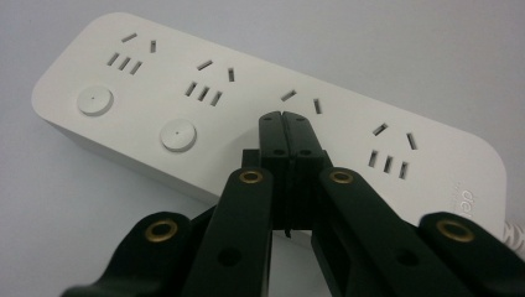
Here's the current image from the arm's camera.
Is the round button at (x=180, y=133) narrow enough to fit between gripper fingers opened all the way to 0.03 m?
yes
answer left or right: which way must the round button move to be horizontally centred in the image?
right
